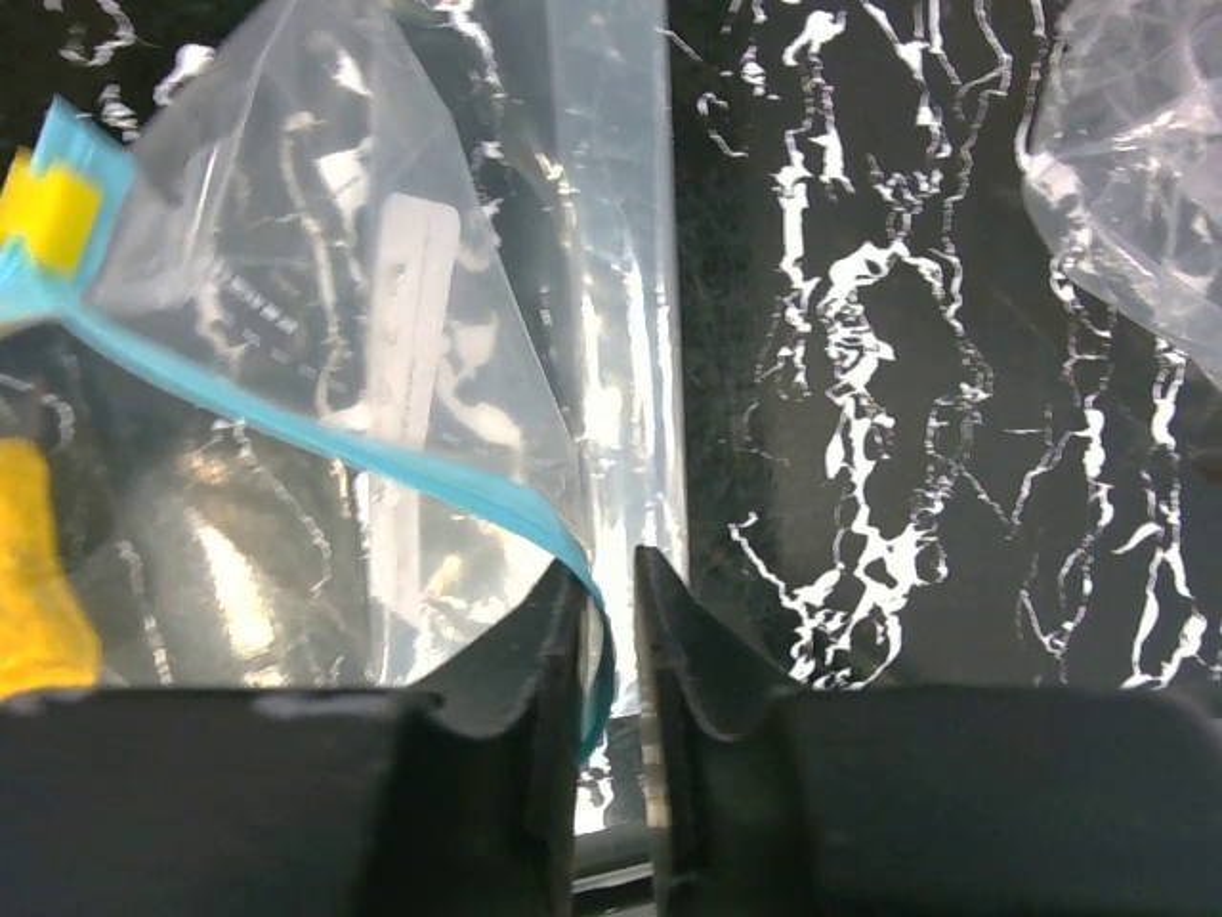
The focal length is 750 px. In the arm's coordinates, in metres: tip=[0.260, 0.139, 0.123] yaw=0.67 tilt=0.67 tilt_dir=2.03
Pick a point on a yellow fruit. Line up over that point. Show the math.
Yellow fruit: pixel (48, 640)
Where the gripper would land: (560, 452)
Gap right in the image ≈ -0.148 m
Gap up in the image ≈ -0.039 m
Image right, in the arm's axes = (cos(yaw), sin(yaw)) = (cos(0.67), sin(0.67)) = (0.784, 0.621)
Image up, in the arm's axes = (-sin(yaw), cos(yaw)) = (-0.621, 0.784)
Move = gap right × image right + gap up × image up = -0.148 × (0.784, 0.621) + (-0.039) × (-0.621, 0.784) = (-0.092, -0.122) m
Goal = tip + move = (0.260, 0.139) + (-0.092, -0.122) = (0.168, 0.017) m
Length of the move = √((-0.092)² + (-0.122)²) = 0.153 m
Lined up before the move (within 0.02 m)? 0.153 ≥ 0.02, so no
